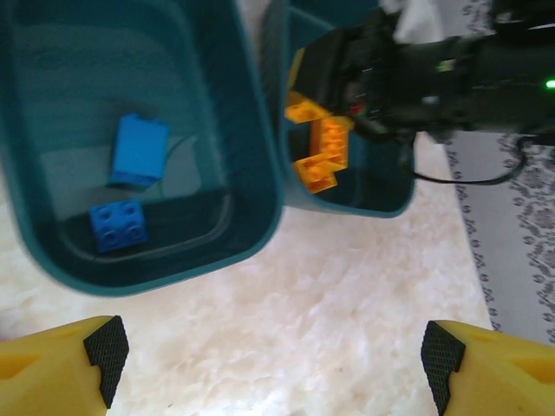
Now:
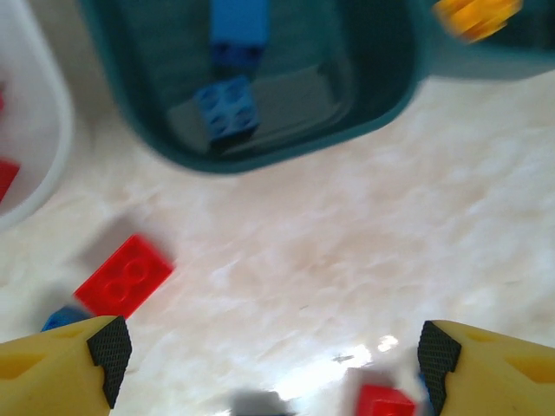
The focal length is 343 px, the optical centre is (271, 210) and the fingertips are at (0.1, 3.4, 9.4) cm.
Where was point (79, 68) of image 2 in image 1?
out of view
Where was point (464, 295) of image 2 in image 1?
[305, 383]
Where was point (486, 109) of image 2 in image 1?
[324, 232]
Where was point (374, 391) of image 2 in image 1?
out of view
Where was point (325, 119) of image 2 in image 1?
[204, 237]
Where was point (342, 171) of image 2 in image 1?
[214, 279]
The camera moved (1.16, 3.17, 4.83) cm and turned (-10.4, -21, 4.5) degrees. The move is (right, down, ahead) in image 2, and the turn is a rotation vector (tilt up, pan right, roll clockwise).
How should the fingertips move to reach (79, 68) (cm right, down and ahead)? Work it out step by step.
Match in image 1: out of view, so can't triangulate
Estimated depth ≈ 21.1 cm
Right of the camera ≈ -12.0 cm
Down from the camera ≈ -8.9 cm
Offset = (right, down, depth) - fingertips = (-12.0, -8.9, 21.1) - (0.1, 3.4, 9.4) = (-12.1, -12.3, 11.7) cm
Between the fingers? no
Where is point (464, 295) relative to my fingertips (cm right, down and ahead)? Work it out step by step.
Match in image 1: (305, 383)
Lens distortion: small
Without the rotation = (305, 383) rotated by (10.4, 21, -4.5) degrees = (448, 317)
Parallax in y = 317 - 295 = 22 px
Pixels from centre = 317 - 210 = 107 px
Depth = (focal length × move down - pixels from centre × move ahead) / parallax = (343 × 3.17 - 107 × 4.83) / 22 = (1087.31 - 516.81) / 22 = 570.5 / 22 = 25.9 cm
Right of the camera ≈ 14.7 cm
Down from the camera ≈ 6.5 cm
Offset = (right, down, depth) - fingertips = (14.7, 6.5, 25.9) - (0.1, 3.4, 9.4) = (14.6, 3.1, 16.5) cm
Between the fingers? no
